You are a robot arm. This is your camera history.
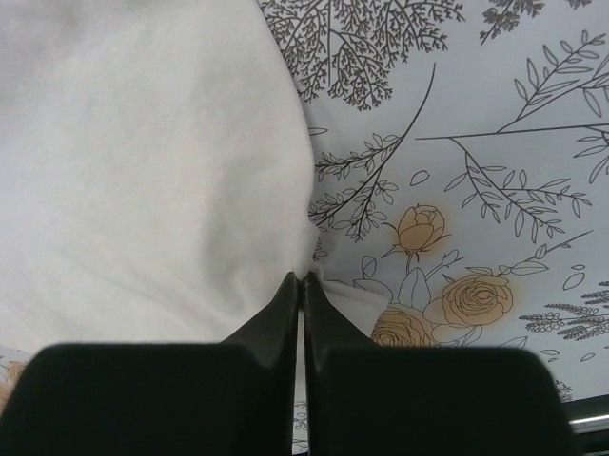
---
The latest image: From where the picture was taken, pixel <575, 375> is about 0.157 m away.
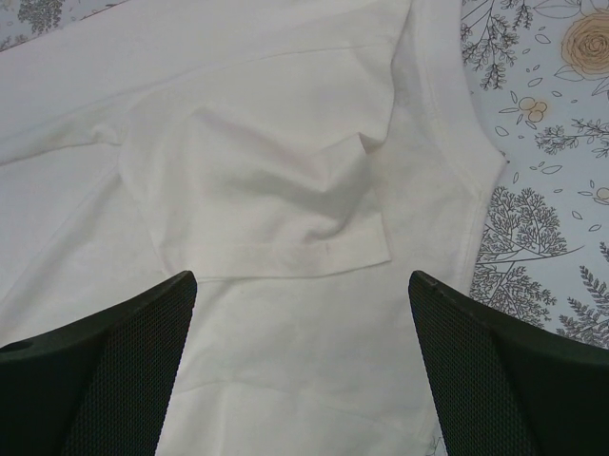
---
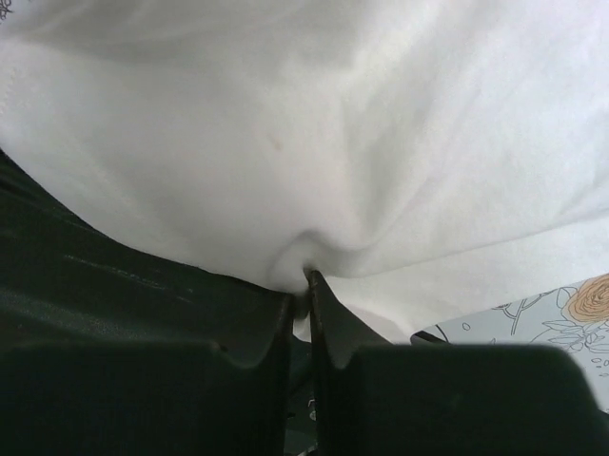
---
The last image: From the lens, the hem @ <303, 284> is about 0.148 m away.
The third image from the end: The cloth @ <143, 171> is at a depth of 0.142 m.
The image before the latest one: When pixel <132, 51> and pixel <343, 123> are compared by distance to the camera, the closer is pixel <343, 123>.
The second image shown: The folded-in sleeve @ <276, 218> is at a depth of 0.283 m.
